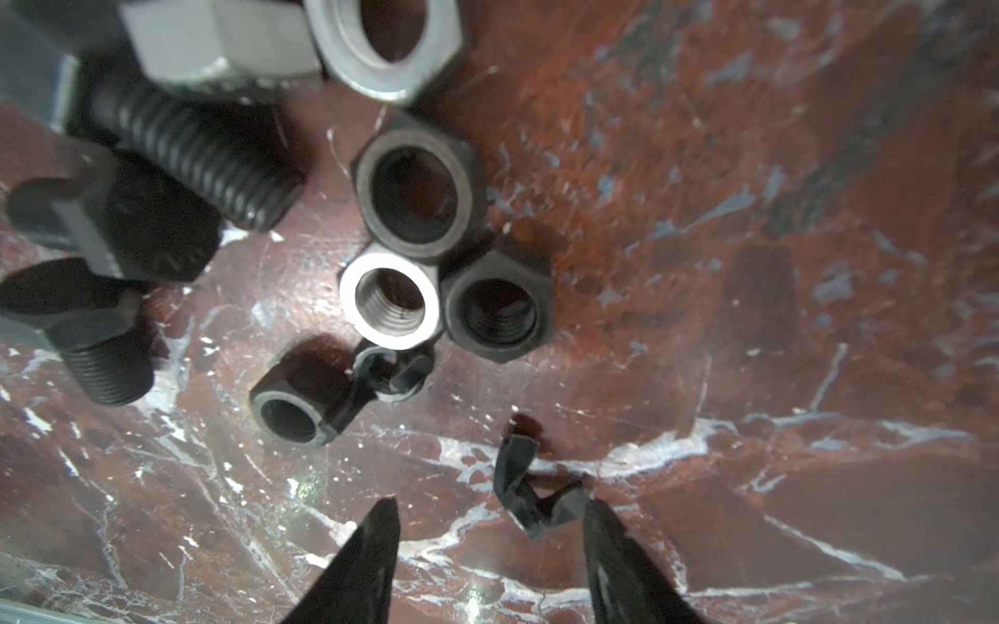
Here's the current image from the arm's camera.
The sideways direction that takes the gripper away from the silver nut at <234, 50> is right.
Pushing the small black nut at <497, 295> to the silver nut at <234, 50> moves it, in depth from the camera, closer
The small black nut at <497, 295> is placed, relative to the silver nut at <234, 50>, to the right in this shot.
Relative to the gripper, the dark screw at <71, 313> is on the left.
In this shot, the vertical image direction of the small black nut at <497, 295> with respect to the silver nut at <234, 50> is down.
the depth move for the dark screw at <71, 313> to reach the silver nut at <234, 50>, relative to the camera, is closer
